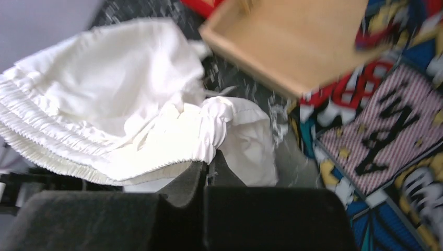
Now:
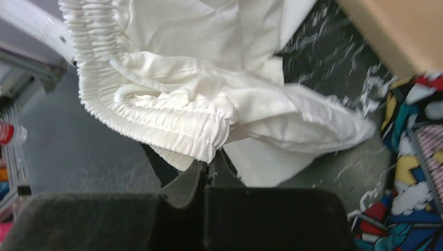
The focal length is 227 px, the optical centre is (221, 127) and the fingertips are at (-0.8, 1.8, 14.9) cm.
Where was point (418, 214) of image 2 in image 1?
[351, 207]
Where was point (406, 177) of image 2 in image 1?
[330, 179]
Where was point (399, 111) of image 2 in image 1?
[300, 129]
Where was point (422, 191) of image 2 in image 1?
[345, 186]
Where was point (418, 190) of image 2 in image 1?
[342, 186]
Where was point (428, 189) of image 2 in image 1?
[348, 182]
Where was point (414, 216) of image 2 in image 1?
[350, 210]
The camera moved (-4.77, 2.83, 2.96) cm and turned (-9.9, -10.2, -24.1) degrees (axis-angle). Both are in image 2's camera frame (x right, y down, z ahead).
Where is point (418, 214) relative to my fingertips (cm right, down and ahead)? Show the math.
In image 1: (351, 207)
Lens distortion: small
Corrected for the turn = (351, 207) rotated by (9.9, 10.2, 24.1) degrees = (358, 228)
Shift in x = 358 - 418 = -60 px
Pixels from centre = 358 - 221 = 137 px
Depth = (focal length · move right - pixels from centre · move ahead) / shift = (227 · (-4.77) - 137 · 2.96) / (-60) = (-1082.79 - 405.52) / (-60) = -1488.31 / (-60) = 24.8 cm
Right of the camera ≈ 21.7 cm
Down from the camera ≈ 9.5 cm
From the fingertips = (right, down, depth) - fingertips = (21.7, 9.5, 24.8) - (-0.8, 1.8, 14.9) = (22.5, 7.7, 9.9) cm
Would the fingertips close on that exact spot? no
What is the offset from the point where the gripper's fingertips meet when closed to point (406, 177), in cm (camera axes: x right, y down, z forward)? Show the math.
In image 1: (330, 179)
Lens distortion: small
Corrected for the turn = (330, 179) rotated by (9.9, 10.2, 24.1) degrees = (352, 193)
Shift in x = 352 - 406 = -54 px
Pixels from centre = 352 - 221 = 131 px
Depth = (focal length · move right - pixels from centre · move ahead) / shift = (227 · (-4.77) - 131 · 2.96) / (-54) = (-1082.79 - 387.76) / (-54) = -1470.55 / (-54) = 27.2 cm
Right of the camera ≈ 22.4 cm
Down from the camera ≈ 6.0 cm
From the fingertips = (right, down, depth) - fingertips = (22.4, 6.0, 27.2) - (-0.8, 1.8, 14.9) = (23.2, 4.2, 12.3) cm
Would the fingertips close on that exact spot? no
